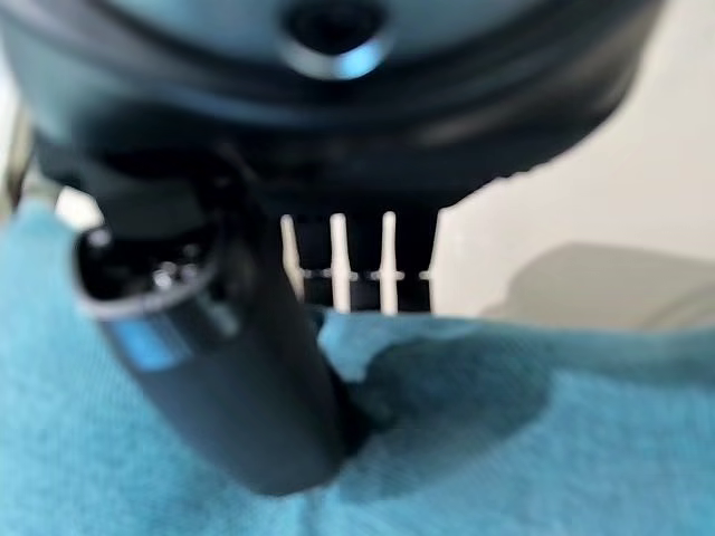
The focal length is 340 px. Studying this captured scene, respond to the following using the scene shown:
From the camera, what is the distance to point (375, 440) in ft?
0.347

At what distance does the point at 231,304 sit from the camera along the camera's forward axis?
2.50 inches

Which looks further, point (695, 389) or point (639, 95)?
point (639, 95)

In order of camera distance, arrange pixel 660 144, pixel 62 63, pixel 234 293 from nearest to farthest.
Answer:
1. pixel 62 63
2. pixel 234 293
3. pixel 660 144

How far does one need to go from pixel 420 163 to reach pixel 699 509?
119 mm

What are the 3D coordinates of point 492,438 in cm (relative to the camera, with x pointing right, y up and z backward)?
(4.1, -4.8, -10.2)

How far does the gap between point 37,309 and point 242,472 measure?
88mm

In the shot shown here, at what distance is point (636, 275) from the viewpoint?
6.98 inches

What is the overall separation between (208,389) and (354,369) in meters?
0.056

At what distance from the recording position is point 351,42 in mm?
45

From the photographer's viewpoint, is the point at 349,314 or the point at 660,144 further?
the point at 660,144

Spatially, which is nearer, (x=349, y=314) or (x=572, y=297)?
(x=349, y=314)

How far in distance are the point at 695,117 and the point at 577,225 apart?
7.0cm

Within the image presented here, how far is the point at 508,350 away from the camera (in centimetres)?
10.6

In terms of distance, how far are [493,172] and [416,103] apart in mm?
24

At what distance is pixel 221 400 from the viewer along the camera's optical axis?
0.231 ft

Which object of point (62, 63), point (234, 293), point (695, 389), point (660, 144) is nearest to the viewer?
point (62, 63)

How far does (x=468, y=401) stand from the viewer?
0.347ft

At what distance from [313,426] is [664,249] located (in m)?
0.192

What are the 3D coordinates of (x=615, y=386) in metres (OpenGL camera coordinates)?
(0.078, -0.033, -0.101)

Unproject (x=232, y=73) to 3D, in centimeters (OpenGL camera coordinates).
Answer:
(-1.7, 2.8, -4.5)

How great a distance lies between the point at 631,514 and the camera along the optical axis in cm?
8.9

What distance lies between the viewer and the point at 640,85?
0.182 meters
